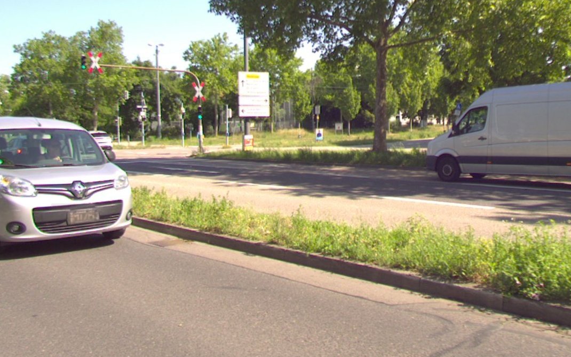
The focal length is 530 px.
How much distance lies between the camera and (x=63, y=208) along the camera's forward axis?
8.07 m

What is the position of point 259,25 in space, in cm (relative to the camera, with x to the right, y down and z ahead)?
(-124, -719, 2554)

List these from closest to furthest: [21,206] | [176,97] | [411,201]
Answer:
1. [21,206]
2. [411,201]
3. [176,97]

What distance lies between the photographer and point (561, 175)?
12256 millimetres

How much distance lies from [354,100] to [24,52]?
144ft

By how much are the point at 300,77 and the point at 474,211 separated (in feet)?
212

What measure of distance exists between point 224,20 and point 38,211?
1776 cm

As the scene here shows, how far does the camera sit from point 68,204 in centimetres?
819

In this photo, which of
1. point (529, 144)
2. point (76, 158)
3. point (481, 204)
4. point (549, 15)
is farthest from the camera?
point (549, 15)

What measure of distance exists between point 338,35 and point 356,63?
12.9ft

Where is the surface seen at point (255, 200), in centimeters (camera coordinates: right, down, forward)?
(-67, 49, 1291)

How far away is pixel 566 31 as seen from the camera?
21374 millimetres

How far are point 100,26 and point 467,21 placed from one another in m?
59.1

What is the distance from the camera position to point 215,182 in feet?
60.2

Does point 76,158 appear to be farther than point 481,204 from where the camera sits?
No

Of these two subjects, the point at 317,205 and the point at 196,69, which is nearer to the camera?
the point at 317,205

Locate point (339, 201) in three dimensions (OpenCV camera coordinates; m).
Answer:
(1.26, 0.51, 12.26)

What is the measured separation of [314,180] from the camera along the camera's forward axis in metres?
18.3

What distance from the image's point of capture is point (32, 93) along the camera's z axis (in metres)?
73.6

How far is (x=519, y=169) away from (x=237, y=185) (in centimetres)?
834

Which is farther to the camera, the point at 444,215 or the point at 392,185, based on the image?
the point at 392,185

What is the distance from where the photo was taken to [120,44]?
229 feet

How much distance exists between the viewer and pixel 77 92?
2872 inches
